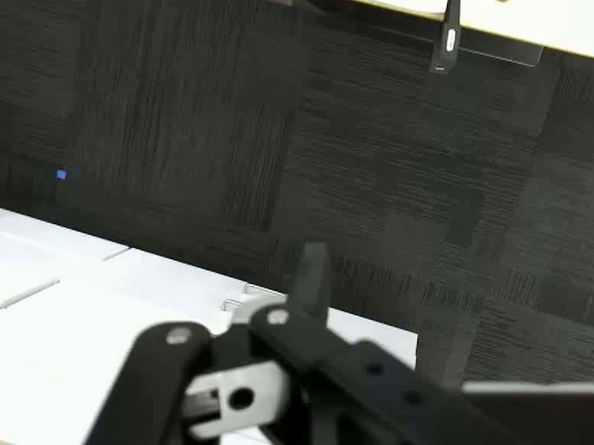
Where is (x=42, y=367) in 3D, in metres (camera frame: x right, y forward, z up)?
(-0.408, 0.986, -0.236)

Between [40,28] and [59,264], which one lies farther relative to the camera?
[40,28]

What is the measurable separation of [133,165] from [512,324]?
116.3 cm

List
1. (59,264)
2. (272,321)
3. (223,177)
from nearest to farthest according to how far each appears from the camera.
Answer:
(272,321)
(59,264)
(223,177)

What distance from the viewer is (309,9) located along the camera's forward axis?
143.9 cm

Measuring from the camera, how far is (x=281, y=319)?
11.6cm

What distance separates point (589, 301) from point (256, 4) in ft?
3.903

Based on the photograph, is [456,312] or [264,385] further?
[456,312]

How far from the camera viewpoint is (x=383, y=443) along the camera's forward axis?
8.2 cm

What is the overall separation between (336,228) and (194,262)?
1.438 ft

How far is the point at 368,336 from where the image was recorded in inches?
54.50

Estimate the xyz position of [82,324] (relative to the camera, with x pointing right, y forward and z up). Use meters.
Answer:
(-0.405, 1.152, -0.197)

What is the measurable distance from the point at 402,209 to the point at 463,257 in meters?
0.217

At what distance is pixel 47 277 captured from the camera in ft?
4.331

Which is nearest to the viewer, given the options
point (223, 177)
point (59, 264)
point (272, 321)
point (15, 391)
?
point (272, 321)

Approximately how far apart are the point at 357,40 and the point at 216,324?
78.5 centimetres

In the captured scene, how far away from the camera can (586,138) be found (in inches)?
52.66

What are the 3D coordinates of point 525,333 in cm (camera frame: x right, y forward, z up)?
(63.7, 149.8, -31.2)

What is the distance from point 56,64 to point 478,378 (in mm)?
1482

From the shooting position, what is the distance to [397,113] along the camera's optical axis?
1.446 m

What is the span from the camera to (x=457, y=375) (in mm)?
1571

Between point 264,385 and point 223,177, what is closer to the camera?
point 264,385

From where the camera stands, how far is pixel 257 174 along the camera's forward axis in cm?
158.5
